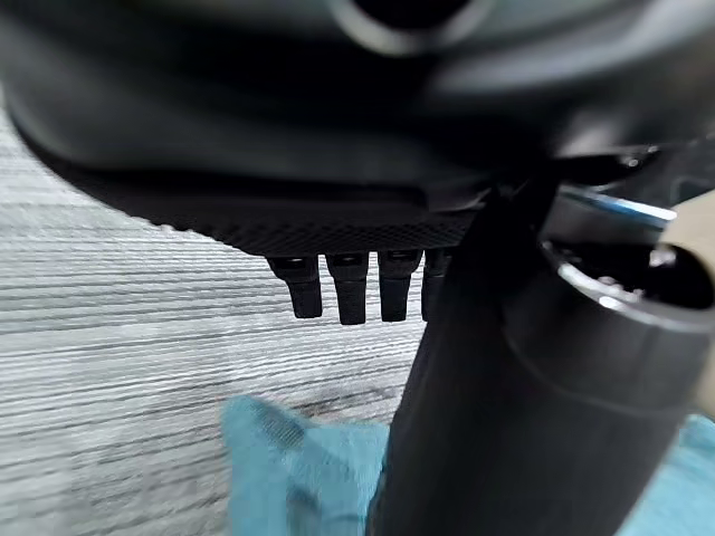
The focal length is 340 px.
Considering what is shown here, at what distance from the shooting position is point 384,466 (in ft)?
0.278

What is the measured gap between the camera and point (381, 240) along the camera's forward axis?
8.0 centimetres

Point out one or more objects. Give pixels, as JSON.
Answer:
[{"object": "cushion", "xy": [292, 469]}]

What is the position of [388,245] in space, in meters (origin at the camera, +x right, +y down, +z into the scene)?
(0.004, -0.009, 0.083)

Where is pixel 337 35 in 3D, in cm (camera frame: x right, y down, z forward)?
(-0.4, -3.0, 4.1)

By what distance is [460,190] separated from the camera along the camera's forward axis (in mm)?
60

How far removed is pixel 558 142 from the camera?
51mm

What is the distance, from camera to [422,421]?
6.6 centimetres

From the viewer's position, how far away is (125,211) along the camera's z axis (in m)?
0.065

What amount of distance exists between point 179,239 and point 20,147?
0.339ft

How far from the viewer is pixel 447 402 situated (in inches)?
2.38

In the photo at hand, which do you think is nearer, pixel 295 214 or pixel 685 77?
pixel 685 77

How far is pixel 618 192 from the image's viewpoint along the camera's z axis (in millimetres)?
54

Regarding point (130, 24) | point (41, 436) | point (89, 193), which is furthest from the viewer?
point (41, 436)

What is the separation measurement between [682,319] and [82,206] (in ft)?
0.900

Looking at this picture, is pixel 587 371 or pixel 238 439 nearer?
pixel 587 371

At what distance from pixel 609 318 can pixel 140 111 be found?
0.227 feet
